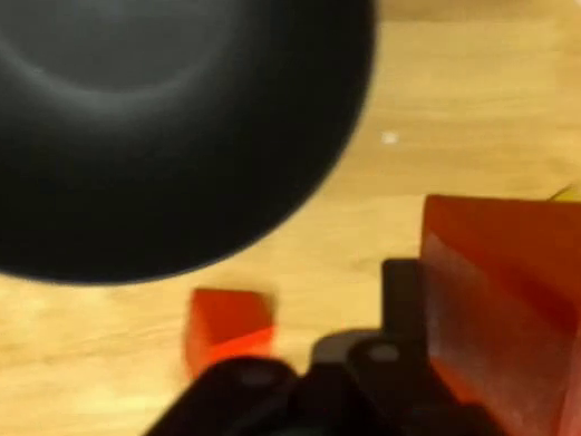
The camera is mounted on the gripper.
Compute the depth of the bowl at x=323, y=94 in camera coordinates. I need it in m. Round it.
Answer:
0.27m.
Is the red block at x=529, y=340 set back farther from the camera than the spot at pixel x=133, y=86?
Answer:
No.
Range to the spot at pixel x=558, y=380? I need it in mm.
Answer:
134mm.
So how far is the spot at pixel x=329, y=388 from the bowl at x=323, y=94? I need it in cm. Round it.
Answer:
16cm.
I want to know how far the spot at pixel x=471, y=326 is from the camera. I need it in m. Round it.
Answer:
0.15m.
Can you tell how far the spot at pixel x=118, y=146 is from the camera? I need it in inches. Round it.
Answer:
12in.
